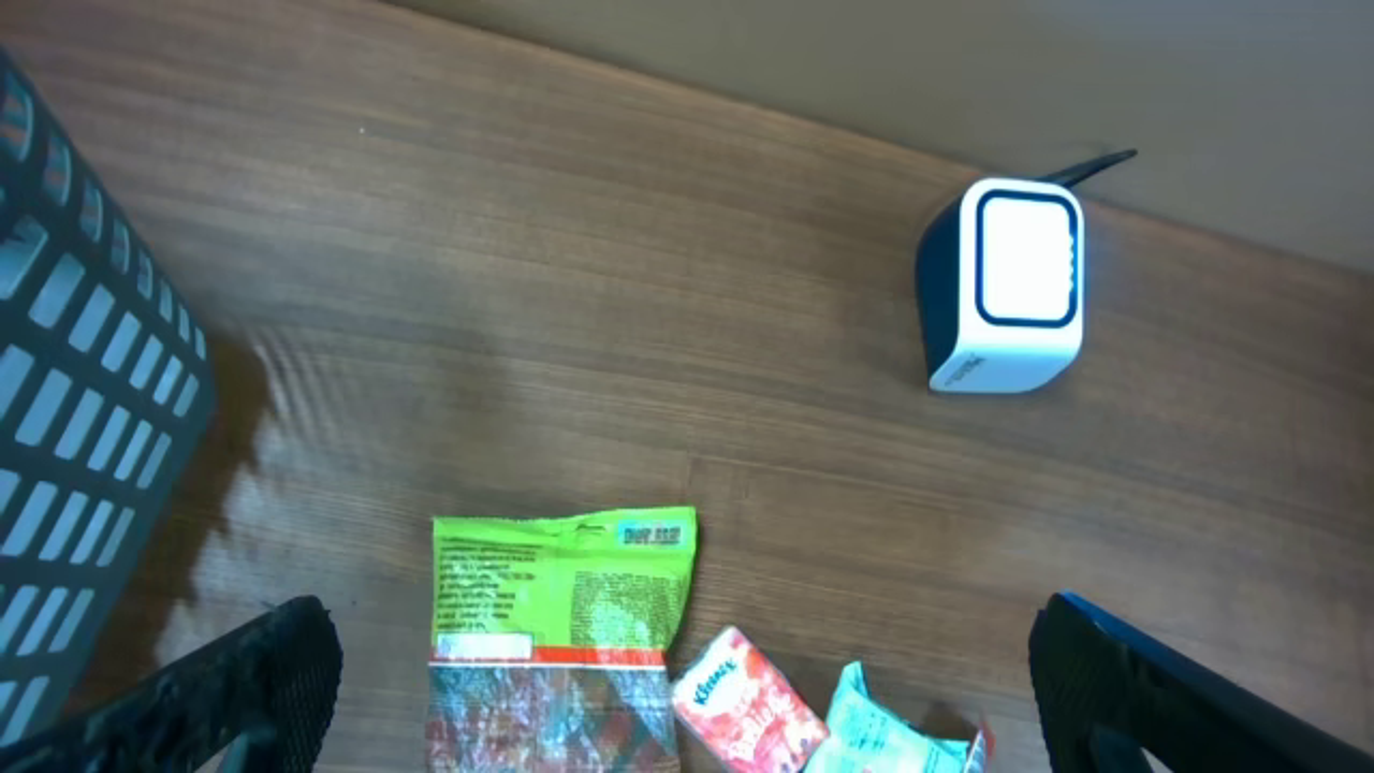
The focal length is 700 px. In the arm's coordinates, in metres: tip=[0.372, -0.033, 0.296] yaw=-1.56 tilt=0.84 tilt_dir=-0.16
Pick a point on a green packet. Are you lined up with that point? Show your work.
Green packet: pixel (563, 623)
Where the gripper would land if lowered straight down: (582, 649)
Offset right in the image ≈ -0.010 m
Offset up in the image ≈ 0.013 m
Image right, in the arm's axes = (cos(yaw), sin(yaw)) = (cos(-1.56), sin(-1.56)) = (0.011, -1.000)
Image up, in the arm's axes = (-sin(yaw), cos(yaw)) = (1.000, 0.011)
Move = offset right × image right + offset up × image up = -0.010 × (0.011, -1.000) + 0.013 × (1.000, 0.011) = (0.013, 0.010) m
New position = tip + move = (0.372, -0.033) + (0.013, 0.010) = (0.385, -0.023) m
Distance to move = √(0.013² + 0.010²) = 0.016 m
Lined up (within 0.02 m)? 0.016 < 0.02, so yes
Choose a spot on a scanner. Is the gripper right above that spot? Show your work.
Scanner: pixel (1005, 288)
Where the gripper would land if lowered straight down: (582, 649)
Offset right in the image ≈ 0.244 m
Offset up in the image ≈ 0.210 m
Image right, in the arm's axes = (cos(yaw), sin(yaw)) = (cos(-1.56), sin(-1.56)) = (0.011, -1.000)
Image up, in the arm's axes = (-sin(yaw), cos(yaw)) = (1.000, 0.011)
Move = offset right × image right + offset up × image up = 0.244 × (0.011, -1.000) + 0.210 × (1.000, 0.011) = (0.213, -0.242) m
New position = tip + move = (0.372, -0.033) + (0.213, -0.242) = (0.585, -0.275) m
Distance to move = √(0.213² + (-0.242)²) = 0.322 m
Lined up (within 0.02 m)? 0.322 ≥ 0.02, so no
